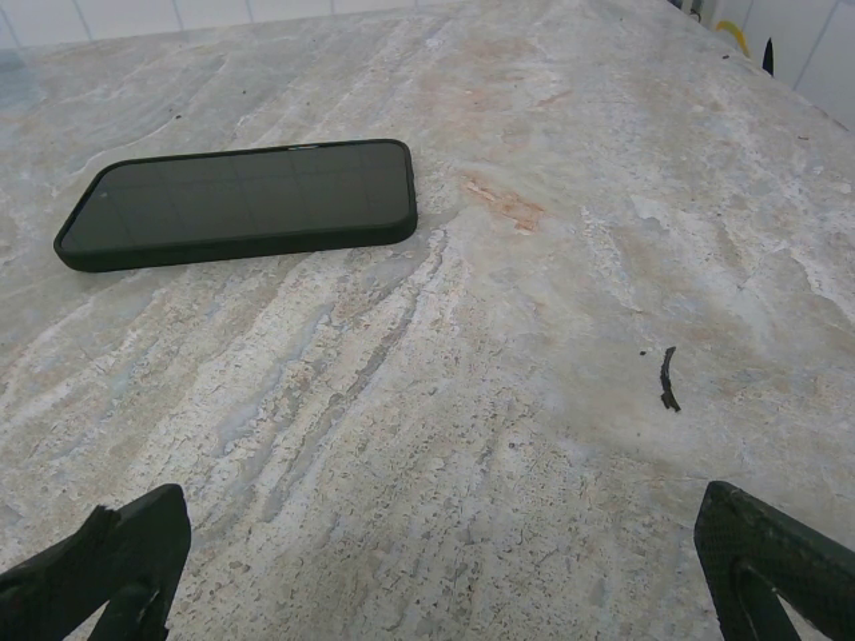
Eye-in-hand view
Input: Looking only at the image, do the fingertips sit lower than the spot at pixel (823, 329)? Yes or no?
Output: yes
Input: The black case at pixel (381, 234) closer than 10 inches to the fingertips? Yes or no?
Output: yes
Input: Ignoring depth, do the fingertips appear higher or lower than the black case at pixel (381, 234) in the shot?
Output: lower
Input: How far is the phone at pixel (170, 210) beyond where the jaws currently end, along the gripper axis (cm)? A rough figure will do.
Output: 15 centimetres
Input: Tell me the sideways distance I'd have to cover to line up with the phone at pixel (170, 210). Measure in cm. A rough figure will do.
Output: 12 centimetres left
